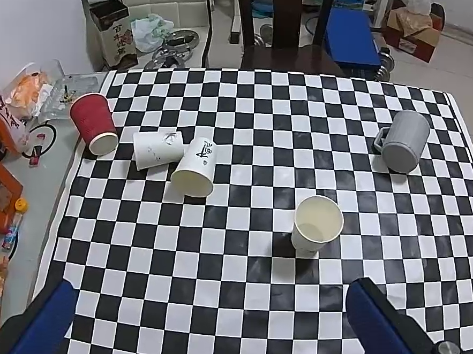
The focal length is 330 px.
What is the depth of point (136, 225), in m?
0.588
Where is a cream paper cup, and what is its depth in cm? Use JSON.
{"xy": [316, 232], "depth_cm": 47.9}
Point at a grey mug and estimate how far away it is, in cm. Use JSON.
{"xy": [403, 141], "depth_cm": 54.3}
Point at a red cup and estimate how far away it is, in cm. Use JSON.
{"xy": [93, 124], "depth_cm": 64.4}
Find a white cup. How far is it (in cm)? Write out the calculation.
Pixel: (155, 149)
Edge pixels: (133, 152), (184, 144)
Size in the image = sqrt((184 - 133)**2 + (152 - 144)**2) = 52 px
Physical size ~ 9.7 cm
Depth = focal length * physical size / size in the image = 330 * 9.7 / 52 = 61.6 cm
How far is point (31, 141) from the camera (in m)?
0.724
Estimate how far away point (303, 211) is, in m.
0.482
